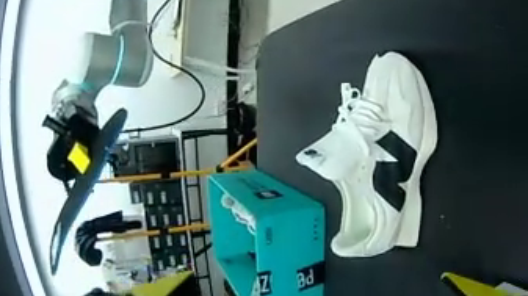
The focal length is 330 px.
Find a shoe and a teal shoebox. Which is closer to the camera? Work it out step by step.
Shoe: pixel (375, 154), depth ≈ 41.4 cm
Teal shoebox: pixel (270, 263), depth ≈ 63.4 cm
Depths: 41.4 < 63.4
Closer to the camera: shoe
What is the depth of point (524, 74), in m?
0.301
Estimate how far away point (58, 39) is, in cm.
234.7
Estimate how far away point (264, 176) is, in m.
0.913
